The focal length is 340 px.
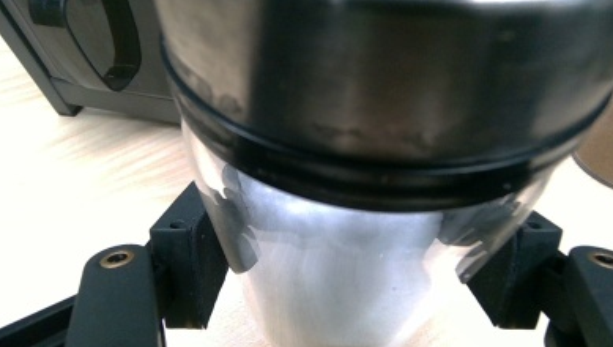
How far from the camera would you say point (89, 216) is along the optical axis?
19.6cm

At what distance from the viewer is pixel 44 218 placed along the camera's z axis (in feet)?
0.638

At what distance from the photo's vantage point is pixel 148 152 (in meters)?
0.230

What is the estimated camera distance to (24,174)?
21.5cm

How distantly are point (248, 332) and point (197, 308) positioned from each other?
92mm

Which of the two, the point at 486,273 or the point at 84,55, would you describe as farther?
the point at 84,55

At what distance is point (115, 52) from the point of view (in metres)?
0.173

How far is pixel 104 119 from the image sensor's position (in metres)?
0.247

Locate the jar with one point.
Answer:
[369,292]

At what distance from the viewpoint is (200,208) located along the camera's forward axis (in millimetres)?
80

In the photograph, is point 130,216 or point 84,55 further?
point 130,216

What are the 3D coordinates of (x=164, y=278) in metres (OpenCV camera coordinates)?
(-0.029, 0.021, 0.070)

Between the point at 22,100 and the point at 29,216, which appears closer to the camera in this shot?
the point at 29,216

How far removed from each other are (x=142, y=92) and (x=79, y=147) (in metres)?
0.066

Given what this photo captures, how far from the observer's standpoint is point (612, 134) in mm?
198

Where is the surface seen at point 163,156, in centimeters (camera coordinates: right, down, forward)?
(-9.5, -1.1, 22.7)

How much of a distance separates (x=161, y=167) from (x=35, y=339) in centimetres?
17.0

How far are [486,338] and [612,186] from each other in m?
0.143
